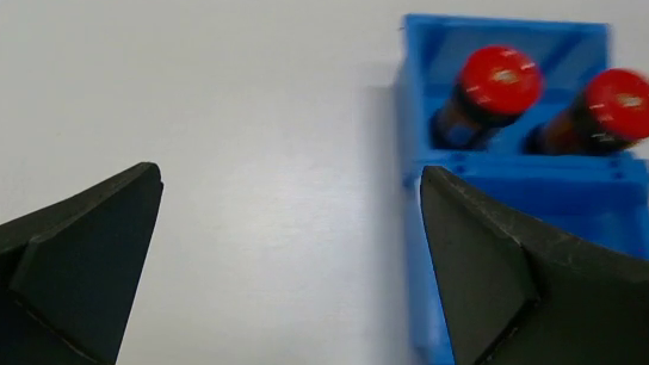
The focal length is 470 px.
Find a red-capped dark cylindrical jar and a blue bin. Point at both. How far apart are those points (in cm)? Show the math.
Red-capped dark cylindrical jar: at (498, 85), depth ≈ 39.0 cm
Blue bin: at (591, 196), depth ≈ 41.8 cm
Difference in the image plane ≈ 13.7 cm
Depth difference = 41.8 − 39.0 = 2.8 cm
Total distance = √(difference in the image plane² + depth difference²) = √(13.7² + 2.8²) = 14.0 cm
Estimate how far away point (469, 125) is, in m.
0.424
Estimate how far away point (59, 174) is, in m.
0.484
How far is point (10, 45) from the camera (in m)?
0.547
